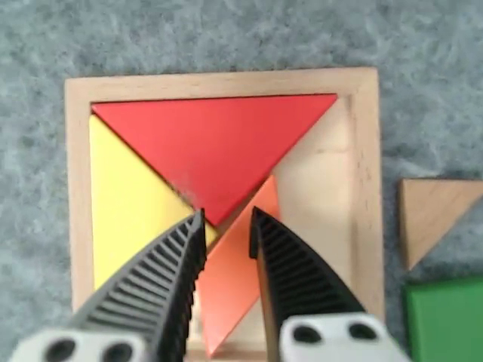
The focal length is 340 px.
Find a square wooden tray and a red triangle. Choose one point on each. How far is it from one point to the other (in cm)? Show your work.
Square wooden tray: pixel (227, 82), depth ≈ 13.5 cm
Red triangle: pixel (215, 147), depth ≈ 13.3 cm
Difference in the image plane ≈ 2.6 cm
Depth difference = 13.5 − 13.3 = 0.2 cm
Straight-line distance = √(difference in the image plane² + depth difference²) = √(2.6² + 0.2²) = 2.6 cm
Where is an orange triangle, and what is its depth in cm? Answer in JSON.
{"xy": [235, 280], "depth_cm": 13.1}
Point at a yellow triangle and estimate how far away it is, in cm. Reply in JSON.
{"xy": [129, 207], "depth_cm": 13.4}
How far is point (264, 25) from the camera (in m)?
0.14
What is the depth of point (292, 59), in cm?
14.1
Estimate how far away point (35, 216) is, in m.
0.14
